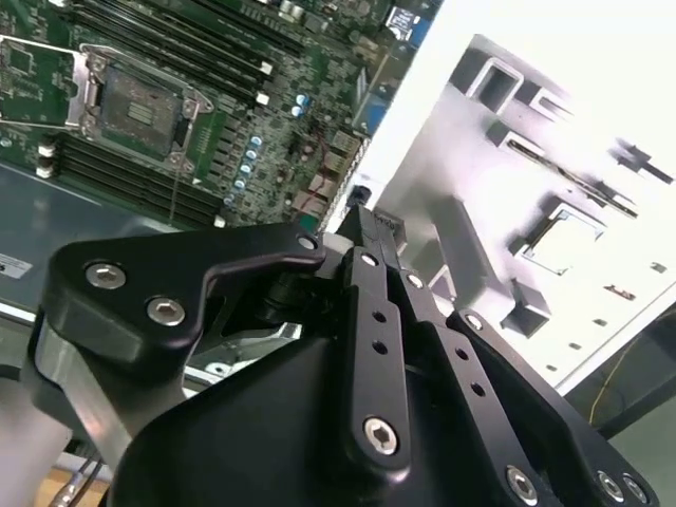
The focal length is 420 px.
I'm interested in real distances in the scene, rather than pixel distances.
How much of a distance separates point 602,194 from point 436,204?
137 mm

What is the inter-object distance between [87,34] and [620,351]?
71.28 inches

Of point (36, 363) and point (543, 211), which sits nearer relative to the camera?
point (36, 363)

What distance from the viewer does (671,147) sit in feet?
1.14

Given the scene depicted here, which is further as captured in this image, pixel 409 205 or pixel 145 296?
pixel 409 205

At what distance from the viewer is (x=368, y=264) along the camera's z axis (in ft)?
0.40

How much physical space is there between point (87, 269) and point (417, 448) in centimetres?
6.6

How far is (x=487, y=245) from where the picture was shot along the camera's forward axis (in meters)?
0.40

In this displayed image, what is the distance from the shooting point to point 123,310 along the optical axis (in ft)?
0.22

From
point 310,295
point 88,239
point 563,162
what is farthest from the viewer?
point 563,162

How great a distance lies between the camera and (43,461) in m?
0.40

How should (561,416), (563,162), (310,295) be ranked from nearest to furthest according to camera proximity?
(561,416)
(310,295)
(563,162)

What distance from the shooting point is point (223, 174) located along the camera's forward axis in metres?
0.36

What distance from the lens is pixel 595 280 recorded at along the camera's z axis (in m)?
0.42

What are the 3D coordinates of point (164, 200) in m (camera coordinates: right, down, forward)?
(-0.153, -0.045, 0.370)

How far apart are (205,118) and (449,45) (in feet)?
0.75

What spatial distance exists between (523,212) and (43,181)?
424 mm

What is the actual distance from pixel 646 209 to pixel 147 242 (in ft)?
1.44

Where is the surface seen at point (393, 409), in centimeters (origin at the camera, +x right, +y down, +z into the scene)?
(1.0, 2.7, 7.0)

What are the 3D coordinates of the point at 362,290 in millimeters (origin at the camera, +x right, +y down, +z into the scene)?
(6, 10, 101)

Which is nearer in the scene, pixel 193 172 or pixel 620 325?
pixel 193 172

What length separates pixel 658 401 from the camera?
5.404 feet

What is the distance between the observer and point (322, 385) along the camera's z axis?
3.15 inches
